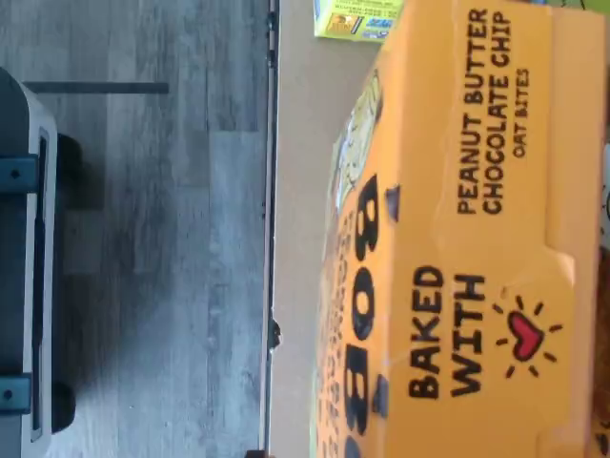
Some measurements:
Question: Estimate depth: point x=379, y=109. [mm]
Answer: I'd say 141mm.

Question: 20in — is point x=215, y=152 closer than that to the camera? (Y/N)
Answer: N

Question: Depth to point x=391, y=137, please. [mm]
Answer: Around 131mm.

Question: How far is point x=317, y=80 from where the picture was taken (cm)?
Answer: I'd say 28cm.

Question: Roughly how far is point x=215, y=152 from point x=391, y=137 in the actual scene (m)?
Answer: approx 0.90m

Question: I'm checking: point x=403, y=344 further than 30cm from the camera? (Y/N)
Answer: N

